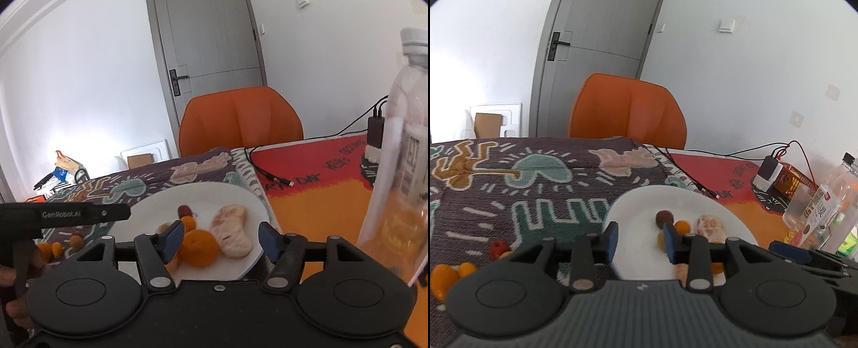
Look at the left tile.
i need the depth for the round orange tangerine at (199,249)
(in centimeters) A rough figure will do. Approximately 19 centimeters.
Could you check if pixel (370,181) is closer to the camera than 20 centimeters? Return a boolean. False
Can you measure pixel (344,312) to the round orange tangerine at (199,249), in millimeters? Approximately 168 millimeters.
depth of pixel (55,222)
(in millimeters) Approximately 108 millimeters.
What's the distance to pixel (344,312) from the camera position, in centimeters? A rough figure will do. Approximately 4 centimeters.
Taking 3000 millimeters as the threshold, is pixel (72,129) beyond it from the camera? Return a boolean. False
